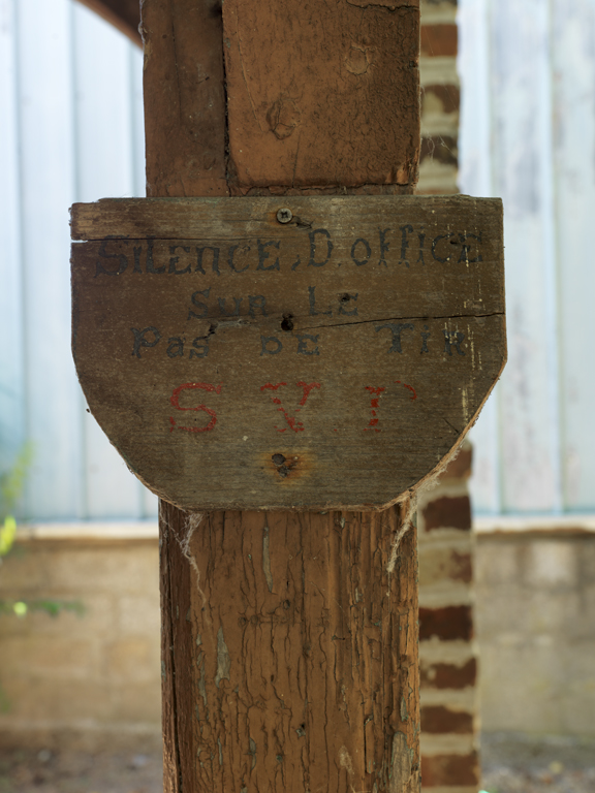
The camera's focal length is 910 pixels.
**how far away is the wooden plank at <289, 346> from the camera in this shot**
599 mm

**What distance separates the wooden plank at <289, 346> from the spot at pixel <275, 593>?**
171 mm

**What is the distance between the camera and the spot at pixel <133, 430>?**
598 mm

